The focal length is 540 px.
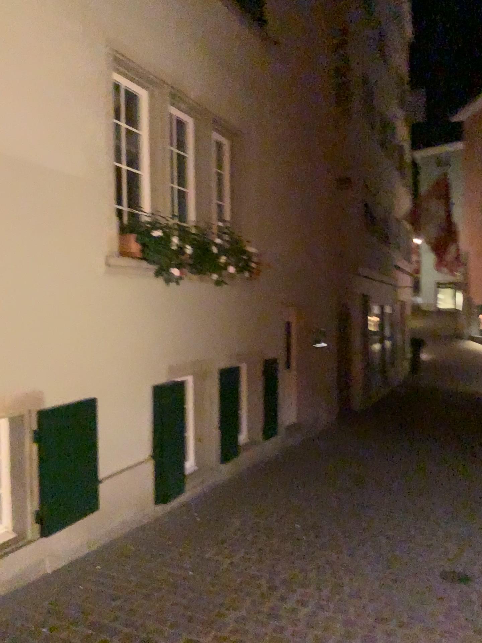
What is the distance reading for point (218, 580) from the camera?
11.4 ft

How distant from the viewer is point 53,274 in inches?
141

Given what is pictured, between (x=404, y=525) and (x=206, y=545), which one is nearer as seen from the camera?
(x=206, y=545)

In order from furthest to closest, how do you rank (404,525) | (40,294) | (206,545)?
(404,525), (206,545), (40,294)

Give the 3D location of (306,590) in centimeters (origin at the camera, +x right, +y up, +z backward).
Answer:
(42, -173, -335)

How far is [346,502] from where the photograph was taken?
4.94 meters

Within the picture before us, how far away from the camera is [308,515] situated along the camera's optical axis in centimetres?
465

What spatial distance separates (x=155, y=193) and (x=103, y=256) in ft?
3.73

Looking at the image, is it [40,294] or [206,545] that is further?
[206,545]

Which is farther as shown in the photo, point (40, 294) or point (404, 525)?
point (404, 525)

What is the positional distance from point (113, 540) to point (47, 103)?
10.3 ft

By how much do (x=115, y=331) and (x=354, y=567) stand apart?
2421 millimetres

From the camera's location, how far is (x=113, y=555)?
12.5 ft

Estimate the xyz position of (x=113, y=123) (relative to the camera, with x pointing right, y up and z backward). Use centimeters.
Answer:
(-98, 148, -415)

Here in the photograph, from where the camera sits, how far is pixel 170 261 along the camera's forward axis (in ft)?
14.6

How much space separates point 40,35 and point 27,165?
863 millimetres

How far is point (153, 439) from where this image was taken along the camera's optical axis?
4512mm

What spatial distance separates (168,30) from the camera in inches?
196

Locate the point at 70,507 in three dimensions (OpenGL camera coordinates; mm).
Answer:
(-1155, -1312, -3645)

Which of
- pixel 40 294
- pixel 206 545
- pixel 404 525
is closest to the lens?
pixel 40 294

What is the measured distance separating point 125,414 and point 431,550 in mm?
2547

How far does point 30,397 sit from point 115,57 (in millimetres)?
2641

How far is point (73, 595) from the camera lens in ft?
10.6
